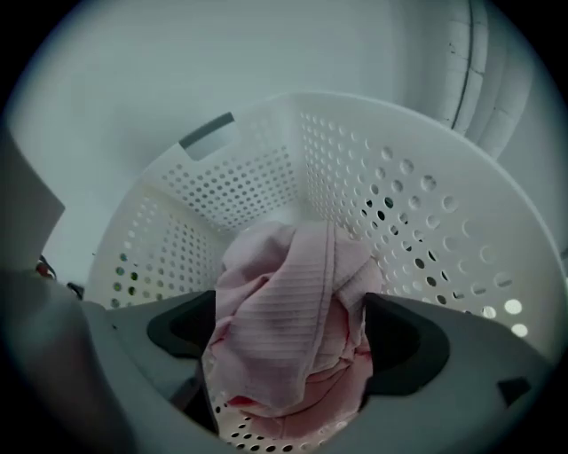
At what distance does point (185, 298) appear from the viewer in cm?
5.3

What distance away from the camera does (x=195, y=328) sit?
0.163ft

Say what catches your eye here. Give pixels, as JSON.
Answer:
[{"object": "white basket", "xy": [427, 205]}]
